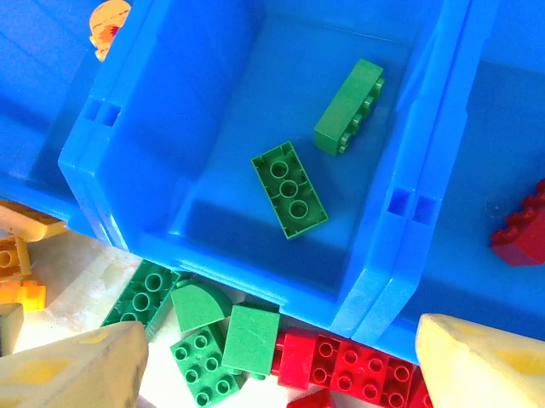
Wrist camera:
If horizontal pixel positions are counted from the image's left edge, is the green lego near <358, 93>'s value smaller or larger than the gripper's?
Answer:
Larger.
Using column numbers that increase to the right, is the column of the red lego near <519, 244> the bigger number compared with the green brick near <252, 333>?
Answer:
Yes.
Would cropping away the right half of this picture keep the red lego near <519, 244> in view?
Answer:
No.
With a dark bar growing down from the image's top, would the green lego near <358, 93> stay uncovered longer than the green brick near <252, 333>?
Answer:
No.
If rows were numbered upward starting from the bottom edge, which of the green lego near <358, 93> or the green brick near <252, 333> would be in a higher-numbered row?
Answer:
The green lego.
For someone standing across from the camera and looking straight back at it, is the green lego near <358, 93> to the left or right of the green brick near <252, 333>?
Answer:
Left.
